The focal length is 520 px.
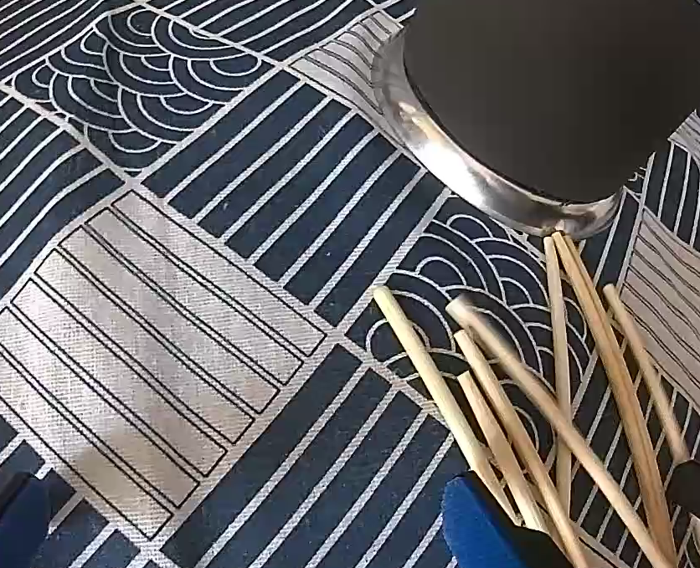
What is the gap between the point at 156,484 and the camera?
0.366 ft

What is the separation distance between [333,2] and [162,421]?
19.5cm

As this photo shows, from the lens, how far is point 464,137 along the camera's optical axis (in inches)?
6.76

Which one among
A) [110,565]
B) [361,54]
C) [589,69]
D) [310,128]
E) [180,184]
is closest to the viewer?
[110,565]

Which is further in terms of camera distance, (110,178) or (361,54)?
(361,54)

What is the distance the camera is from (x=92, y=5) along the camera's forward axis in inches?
7.10

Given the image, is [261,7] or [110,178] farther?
[261,7]

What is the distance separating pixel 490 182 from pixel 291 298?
84 mm

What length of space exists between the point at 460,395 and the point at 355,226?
2.34 inches

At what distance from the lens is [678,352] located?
7.19 inches

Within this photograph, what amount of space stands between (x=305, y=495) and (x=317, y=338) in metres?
0.042

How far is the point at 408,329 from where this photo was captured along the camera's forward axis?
14.7cm

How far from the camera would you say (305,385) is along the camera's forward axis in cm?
13.4

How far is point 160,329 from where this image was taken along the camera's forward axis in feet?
0.423

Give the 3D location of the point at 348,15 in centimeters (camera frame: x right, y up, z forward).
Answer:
(0.5, 12.1, 21.3)

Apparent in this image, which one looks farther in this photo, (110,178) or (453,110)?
(453,110)

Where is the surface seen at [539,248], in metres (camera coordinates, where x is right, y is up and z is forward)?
(0.070, 0.014, 0.180)

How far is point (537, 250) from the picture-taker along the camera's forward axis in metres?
0.179

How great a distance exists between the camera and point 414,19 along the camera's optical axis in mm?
176

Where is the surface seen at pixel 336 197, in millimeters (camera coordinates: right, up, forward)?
(-4, 27, 163)

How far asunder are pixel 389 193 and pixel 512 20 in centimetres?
7.0

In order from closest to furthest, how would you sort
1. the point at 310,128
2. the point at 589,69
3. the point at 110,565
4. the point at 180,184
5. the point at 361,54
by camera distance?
the point at 110,565, the point at 589,69, the point at 180,184, the point at 310,128, the point at 361,54

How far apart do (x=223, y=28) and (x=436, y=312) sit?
0.459ft
